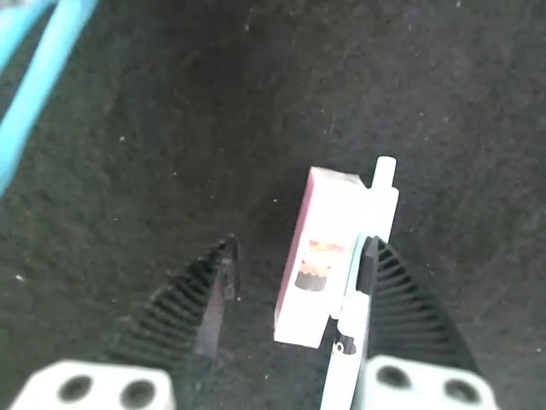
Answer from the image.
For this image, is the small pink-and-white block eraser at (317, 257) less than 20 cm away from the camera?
Yes.
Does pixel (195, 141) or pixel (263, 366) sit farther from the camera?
Pixel (263, 366), I'd say.
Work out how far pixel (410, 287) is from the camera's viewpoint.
It's roughly 10.3 cm from the lens.
